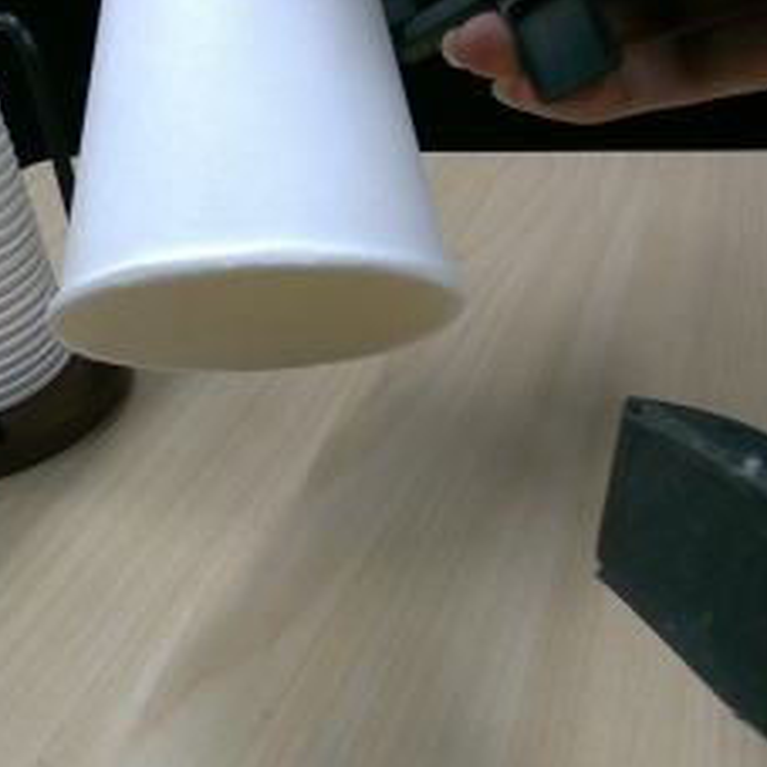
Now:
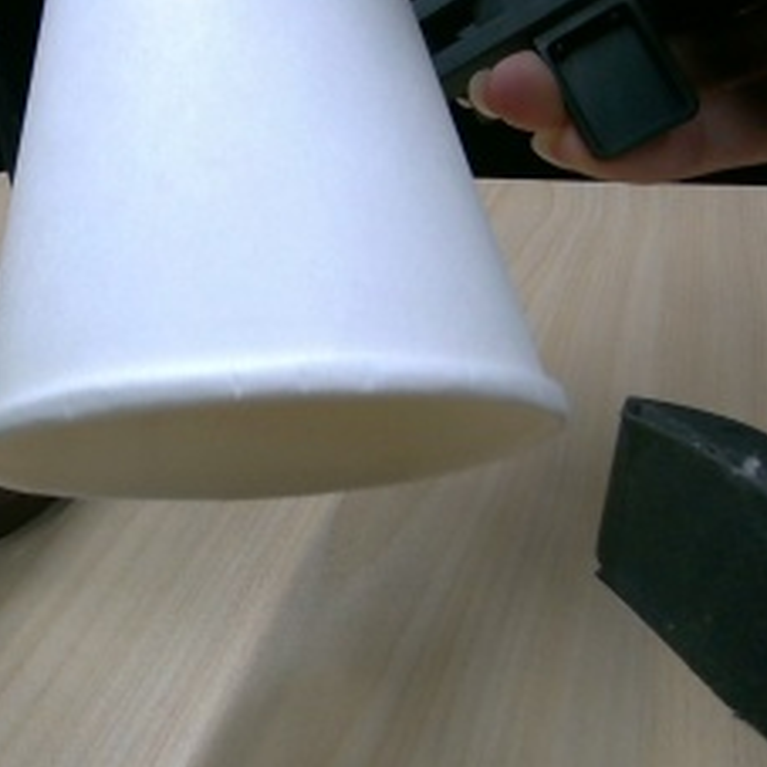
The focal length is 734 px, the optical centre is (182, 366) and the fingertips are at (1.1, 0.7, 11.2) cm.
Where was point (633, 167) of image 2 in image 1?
[574, 107]
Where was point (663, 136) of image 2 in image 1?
[597, 82]
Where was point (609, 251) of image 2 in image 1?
[596, 213]
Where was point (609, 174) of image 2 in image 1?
[555, 113]
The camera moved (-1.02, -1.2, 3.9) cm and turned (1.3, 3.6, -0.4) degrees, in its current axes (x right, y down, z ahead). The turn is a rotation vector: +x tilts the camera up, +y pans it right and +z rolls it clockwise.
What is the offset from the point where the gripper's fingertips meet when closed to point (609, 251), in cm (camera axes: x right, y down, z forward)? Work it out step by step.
Same point in image 1: (596, 213)
Lens distortion: small
Without the rotation = (596, 213) rotated by (-1.3, -3.6, 0.4) degrees = (537, 238)
Parallax in x = 537 − 609 = -72 px
Pixels from centre = 537 − 182 = 355 px
Depth = (focal length × move right − pixels from centre × move ahead) ÷ parallax = (734 × (-1.02) − 355 × 3.9) ÷ (-72) = (-748.68 − 1384.5) ÷ (-72) = -2133.18 ÷ (-72) = 29.6 cm
Right of the camera ≈ 17.4 cm
Down from the camera ≈ -4.7 cm
From the fingertips = (right, down, depth) − fingertips = (17.4, -4.7, 29.6) − (1.1, 0.7, 11.2) = (16.3, -5.4, 18.4) cm
Between the fingers? no
